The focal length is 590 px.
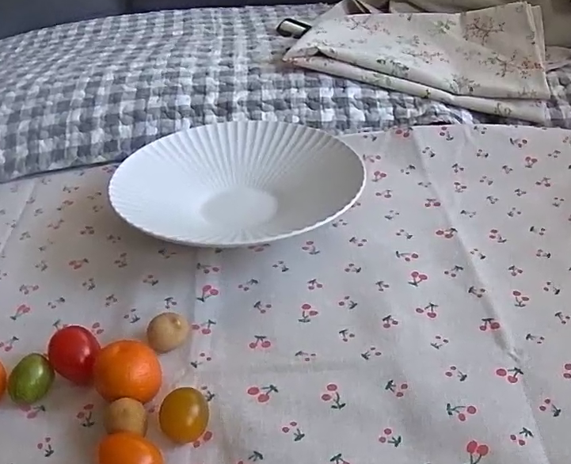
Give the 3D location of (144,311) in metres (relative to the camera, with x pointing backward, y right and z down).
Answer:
(-0.423, -0.104, 0.056)

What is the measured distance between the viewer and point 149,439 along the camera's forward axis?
32.9cm

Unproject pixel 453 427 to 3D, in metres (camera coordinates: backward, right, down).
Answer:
(-0.317, 0.097, 0.110)

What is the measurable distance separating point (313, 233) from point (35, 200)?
0.304m

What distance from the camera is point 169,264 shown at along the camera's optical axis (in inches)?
18.52

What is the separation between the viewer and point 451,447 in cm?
30.8

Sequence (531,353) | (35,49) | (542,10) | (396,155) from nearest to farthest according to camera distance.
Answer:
(531,353)
(396,155)
(542,10)
(35,49)

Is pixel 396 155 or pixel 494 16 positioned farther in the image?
pixel 494 16

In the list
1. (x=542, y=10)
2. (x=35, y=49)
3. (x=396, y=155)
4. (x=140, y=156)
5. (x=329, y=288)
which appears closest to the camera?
(x=329, y=288)

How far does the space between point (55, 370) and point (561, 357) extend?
1.109 ft

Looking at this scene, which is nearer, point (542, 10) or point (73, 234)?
point (73, 234)

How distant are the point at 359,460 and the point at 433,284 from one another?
0.167 meters

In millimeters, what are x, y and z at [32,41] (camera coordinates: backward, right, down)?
(-979, -457, -366)

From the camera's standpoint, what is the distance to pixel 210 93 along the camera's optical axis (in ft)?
2.142

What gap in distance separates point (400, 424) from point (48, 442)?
8.55 inches

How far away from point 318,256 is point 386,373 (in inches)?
5.41

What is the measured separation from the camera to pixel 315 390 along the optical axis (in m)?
0.350

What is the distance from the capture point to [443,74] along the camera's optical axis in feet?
2.211

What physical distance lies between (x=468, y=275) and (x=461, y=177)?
0.502 feet

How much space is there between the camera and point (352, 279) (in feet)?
1.451

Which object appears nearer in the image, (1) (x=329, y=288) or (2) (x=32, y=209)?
(1) (x=329, y=288)

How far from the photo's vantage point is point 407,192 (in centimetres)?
54.0

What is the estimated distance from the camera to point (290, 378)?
0.360m
